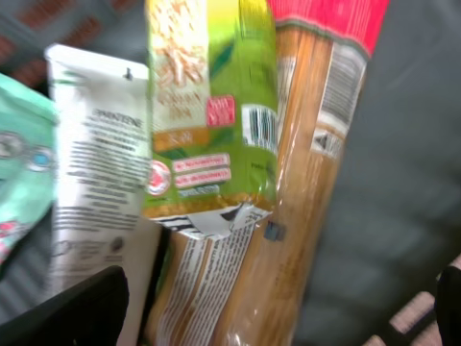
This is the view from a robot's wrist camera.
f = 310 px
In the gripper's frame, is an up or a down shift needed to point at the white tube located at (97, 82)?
up

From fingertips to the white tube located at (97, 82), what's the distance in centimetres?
approx. 13.1 centimeters

